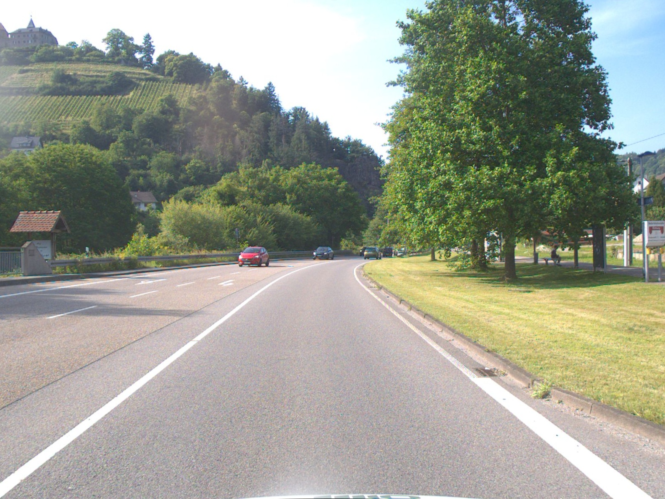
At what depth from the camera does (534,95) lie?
88.9ft

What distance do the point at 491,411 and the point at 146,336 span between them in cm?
701

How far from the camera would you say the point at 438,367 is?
866 centimetres

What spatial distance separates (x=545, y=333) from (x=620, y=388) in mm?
4468

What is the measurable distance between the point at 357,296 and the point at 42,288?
11.6 m

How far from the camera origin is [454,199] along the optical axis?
24987 mm

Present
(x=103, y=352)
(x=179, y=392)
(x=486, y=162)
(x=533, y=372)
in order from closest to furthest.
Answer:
1. (x=179, y=392)
2. (x=533, y=372)
3. (x=103, y=352)
4. (x=486, y=162)

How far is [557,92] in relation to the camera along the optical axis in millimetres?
27453

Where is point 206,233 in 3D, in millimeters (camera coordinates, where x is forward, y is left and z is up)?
(65088, 12214, 1478)

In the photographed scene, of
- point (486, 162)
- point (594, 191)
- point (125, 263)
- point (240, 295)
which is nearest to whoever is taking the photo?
point (240, 295)

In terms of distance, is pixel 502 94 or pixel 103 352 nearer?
pixel 103 352

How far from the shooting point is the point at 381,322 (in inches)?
556

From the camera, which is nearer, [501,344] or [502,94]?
[501,344]

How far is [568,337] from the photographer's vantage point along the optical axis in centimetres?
1099

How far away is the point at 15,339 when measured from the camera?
11.0 m

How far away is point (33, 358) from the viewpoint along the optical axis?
9.18 metres

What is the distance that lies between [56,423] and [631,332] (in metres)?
9.45

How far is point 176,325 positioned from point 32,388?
585 centimetres

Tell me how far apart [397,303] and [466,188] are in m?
8.47

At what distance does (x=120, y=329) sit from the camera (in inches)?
496

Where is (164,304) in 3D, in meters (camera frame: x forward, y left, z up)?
(18.06, 4.53, -1.40)

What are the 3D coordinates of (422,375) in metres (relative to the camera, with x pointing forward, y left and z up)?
(8.20, -1.10, -1.47)
